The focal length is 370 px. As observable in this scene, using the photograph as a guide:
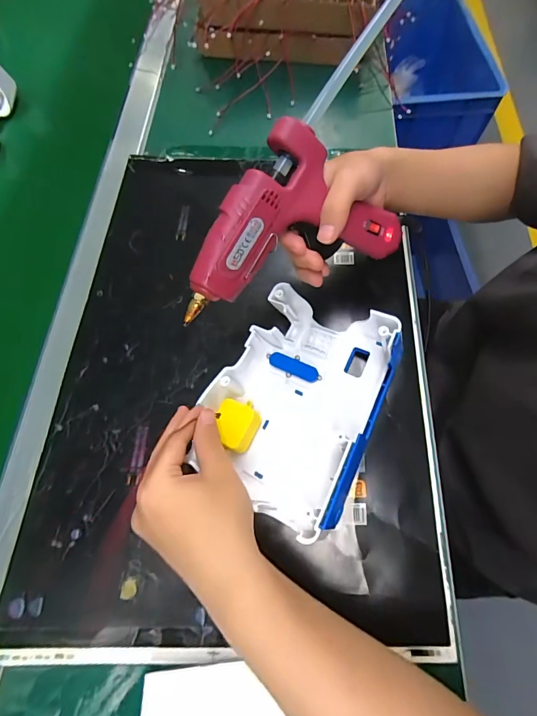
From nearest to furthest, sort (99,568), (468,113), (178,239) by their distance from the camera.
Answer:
(99,568) < (178,239) < (468,113)

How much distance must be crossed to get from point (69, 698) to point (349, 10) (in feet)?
2.602

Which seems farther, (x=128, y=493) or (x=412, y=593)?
(x=128, y=493)

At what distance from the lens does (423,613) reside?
1.133 feet

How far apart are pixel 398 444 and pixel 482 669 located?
46.3 centimetres

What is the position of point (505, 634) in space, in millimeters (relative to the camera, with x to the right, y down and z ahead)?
(365, 394, 637)

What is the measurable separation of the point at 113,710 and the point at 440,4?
137.9cm

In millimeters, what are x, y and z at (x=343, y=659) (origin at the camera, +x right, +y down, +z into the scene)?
(49, 167, 264)

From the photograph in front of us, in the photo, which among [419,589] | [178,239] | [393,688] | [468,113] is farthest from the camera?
[468,113]

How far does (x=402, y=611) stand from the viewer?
0.347m

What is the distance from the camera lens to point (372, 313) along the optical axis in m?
0.331

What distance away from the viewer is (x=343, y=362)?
36.8cm

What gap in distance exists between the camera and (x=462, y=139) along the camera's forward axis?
29.67 inches

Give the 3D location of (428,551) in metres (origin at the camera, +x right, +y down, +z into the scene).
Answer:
(0.142, 0.155, 0.353)

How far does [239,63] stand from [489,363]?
500 millimetres

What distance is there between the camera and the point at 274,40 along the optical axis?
0.450 m

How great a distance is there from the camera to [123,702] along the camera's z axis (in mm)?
429

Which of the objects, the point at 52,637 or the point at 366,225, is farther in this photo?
the point at 52,637

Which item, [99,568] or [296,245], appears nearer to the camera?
[296,245]

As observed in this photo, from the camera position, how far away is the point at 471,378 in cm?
36.7

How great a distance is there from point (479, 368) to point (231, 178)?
374mm

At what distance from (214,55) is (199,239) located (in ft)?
1.065

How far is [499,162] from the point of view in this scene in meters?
0.331
